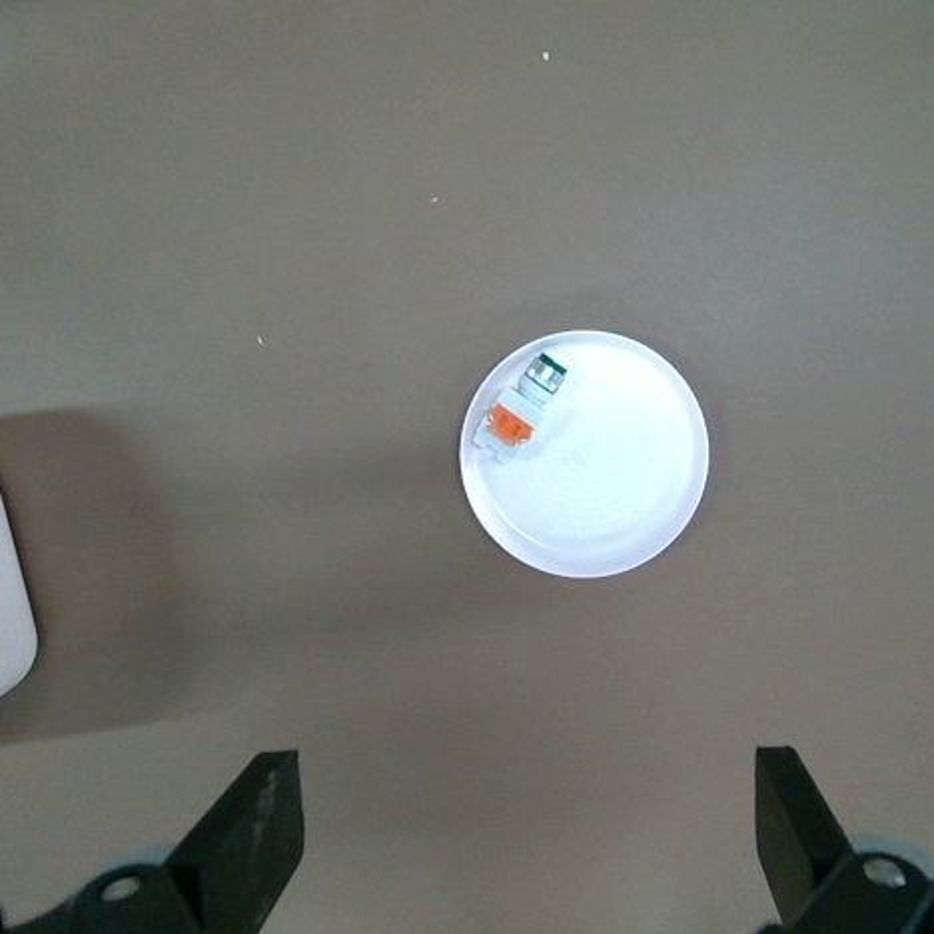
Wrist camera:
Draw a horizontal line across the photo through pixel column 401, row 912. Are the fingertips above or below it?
Above.

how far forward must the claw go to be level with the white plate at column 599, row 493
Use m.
0.432 meters.

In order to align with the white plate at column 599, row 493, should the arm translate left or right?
Right.

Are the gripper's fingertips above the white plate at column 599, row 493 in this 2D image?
No.

